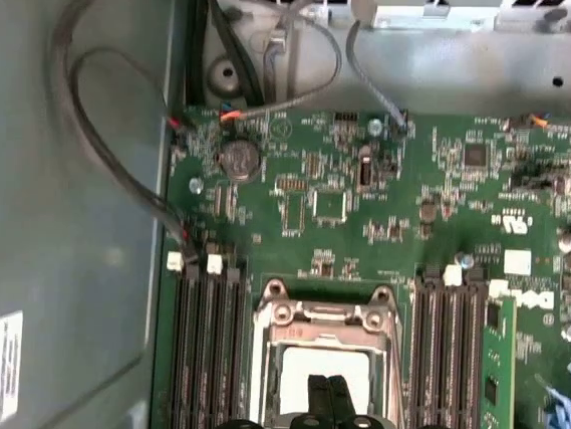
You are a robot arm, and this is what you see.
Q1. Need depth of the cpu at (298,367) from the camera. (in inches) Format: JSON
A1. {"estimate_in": 7.6}

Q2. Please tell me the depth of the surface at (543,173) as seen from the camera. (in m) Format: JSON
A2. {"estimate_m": 0.199}

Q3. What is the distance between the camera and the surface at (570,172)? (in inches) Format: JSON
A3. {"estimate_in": 7.8}

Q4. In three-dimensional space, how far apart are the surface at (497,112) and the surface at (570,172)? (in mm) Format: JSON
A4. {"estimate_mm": 48}

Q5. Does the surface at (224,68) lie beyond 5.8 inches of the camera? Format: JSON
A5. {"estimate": true}

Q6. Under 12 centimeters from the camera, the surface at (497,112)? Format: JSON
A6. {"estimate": false}

